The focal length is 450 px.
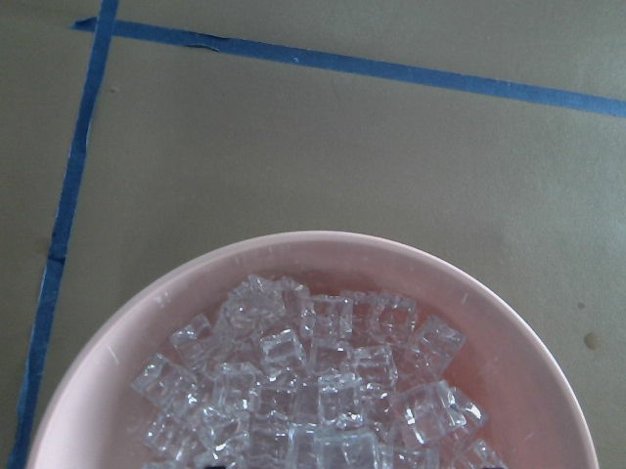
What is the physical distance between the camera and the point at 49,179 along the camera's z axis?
259mm

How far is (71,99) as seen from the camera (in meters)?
0.263

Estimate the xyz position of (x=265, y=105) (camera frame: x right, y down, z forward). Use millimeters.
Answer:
(-29, -76, 268)

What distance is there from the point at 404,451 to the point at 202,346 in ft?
0.345

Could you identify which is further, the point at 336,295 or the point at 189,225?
the point at 189,225

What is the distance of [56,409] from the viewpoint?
0.156 metres

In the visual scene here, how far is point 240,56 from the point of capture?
269 mm

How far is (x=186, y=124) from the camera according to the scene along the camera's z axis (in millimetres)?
265

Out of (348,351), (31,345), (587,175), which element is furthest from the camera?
(587,175)

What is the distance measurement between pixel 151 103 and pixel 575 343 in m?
0.286

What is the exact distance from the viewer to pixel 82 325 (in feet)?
0.833

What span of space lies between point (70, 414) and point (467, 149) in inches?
9.45

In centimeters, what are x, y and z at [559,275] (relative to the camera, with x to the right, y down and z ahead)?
(14.6, 2.5, 26.8)

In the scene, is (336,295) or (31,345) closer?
(336,295)

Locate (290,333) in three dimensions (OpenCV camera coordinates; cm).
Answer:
(-1.1, 4.7, 21.3)

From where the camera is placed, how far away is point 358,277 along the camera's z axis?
0.653ft

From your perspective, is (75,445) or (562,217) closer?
(75,445)

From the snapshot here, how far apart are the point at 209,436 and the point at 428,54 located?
24.4 centimetres

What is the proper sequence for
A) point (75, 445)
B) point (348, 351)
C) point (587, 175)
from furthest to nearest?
point (587, 175)
point (348, 351)
point (75, 445)

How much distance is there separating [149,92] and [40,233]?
102 mm

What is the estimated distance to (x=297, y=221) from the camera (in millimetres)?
264

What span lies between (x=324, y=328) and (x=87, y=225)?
0.492 feet

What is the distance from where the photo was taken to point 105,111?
264 mm
